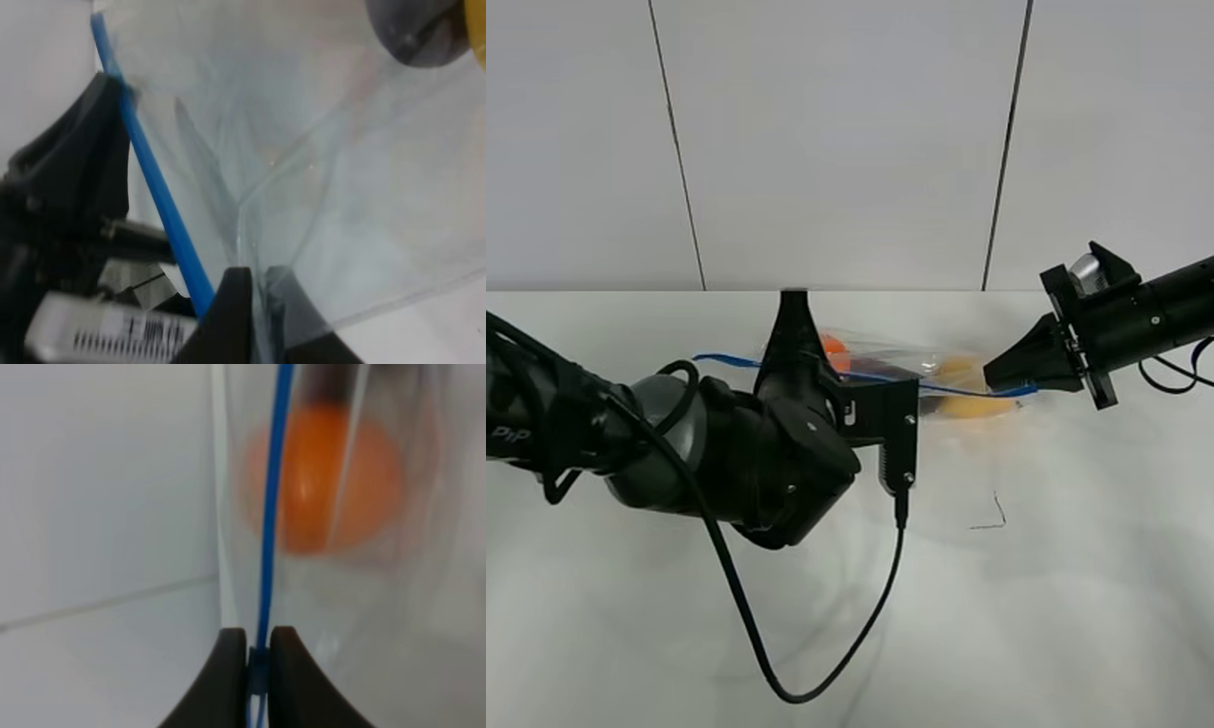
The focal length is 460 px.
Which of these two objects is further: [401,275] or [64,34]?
[64,34]

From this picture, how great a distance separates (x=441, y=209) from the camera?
22.0cm

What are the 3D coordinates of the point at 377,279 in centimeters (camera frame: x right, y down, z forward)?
(7.4, 5.2, 25.1)

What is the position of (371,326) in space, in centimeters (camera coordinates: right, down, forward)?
(8.1, 8.9, 28.8)

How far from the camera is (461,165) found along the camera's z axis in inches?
8.26

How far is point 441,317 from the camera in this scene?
0.798 ft

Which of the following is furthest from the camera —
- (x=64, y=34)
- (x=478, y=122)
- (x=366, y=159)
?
(x=64, y=34)

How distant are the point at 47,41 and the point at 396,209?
0.779 meters

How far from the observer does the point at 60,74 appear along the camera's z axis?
0.872m

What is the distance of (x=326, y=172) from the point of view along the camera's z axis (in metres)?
0.276

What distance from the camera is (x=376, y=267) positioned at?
0.824 feet

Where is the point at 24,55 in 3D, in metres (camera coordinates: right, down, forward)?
(-0.387, -0.231, 0.826)

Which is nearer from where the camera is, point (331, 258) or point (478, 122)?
point (478, 122)

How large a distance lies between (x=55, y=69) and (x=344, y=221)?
2.497 feet

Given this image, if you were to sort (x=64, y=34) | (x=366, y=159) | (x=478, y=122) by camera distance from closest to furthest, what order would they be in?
(x=478, y=122) < (x=366, y=159) < (x=64, y=34)

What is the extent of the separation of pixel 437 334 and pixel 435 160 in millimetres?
96

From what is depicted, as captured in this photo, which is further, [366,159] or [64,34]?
[64,34]

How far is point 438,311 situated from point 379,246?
0.045m

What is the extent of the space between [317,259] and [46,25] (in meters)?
0.742

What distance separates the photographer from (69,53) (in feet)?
2.812

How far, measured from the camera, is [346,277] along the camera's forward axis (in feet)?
0.867

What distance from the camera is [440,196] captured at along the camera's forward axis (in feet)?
0.717

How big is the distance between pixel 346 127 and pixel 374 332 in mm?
129
